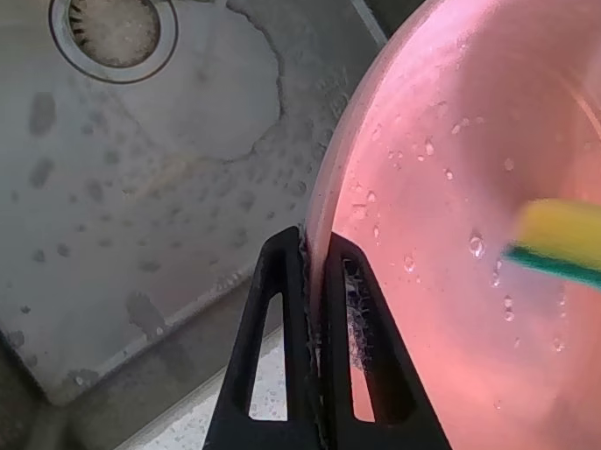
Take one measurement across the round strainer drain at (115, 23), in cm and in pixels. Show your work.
Real size ~ 11.3 cm
Endpoints: (50, 23), (176, 23)
Size in pixels = 176 - 50 = 126 px
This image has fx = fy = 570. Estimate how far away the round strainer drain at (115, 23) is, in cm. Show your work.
Distance = focal length * real size / size in pixels = 570 * 11.3 / 126 = 51.1 cm
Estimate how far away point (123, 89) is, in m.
0.52
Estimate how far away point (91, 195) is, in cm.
50.0
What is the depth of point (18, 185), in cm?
48.1
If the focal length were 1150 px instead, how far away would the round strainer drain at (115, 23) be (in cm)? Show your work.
Distance = focal length * real size / size in pixels = 1150 * 11.3 / 126 = 103.1 cm
